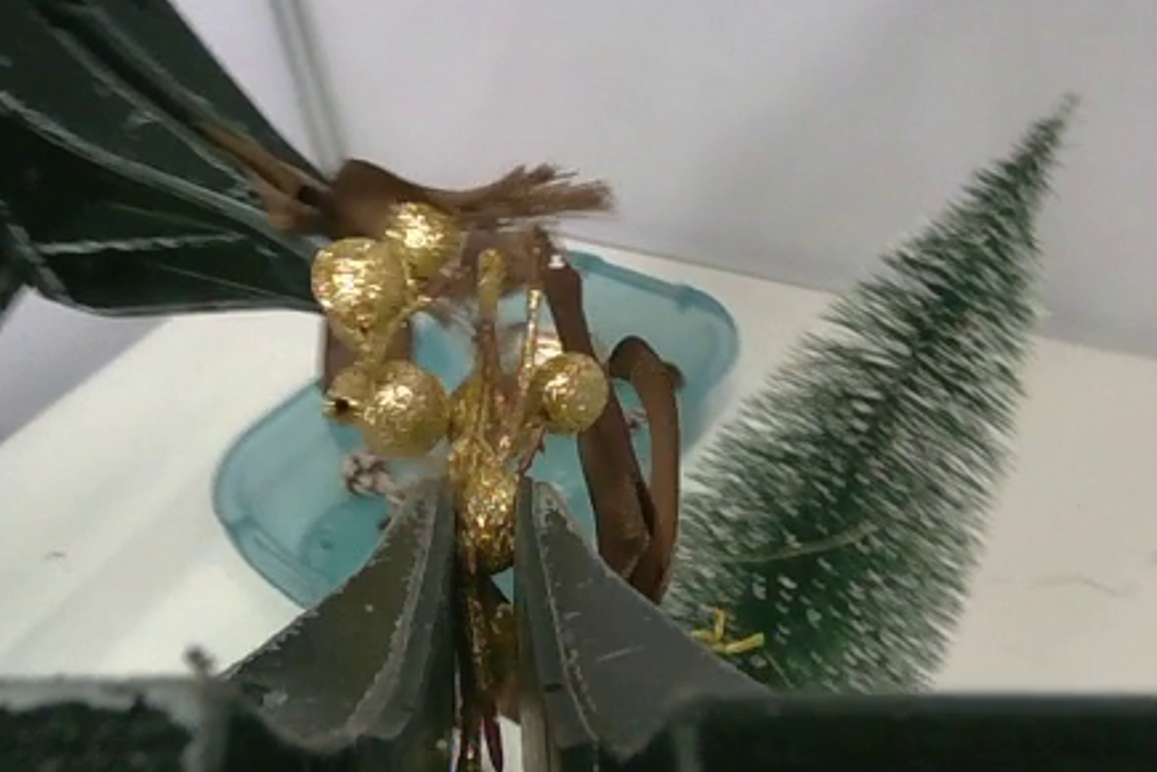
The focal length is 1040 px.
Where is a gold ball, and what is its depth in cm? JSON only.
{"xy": [573, 389], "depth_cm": 15.6}
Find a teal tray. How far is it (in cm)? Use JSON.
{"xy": [301, 528], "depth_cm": 77.4}
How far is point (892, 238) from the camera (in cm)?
84.7
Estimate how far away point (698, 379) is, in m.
0.757
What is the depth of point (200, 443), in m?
0.889
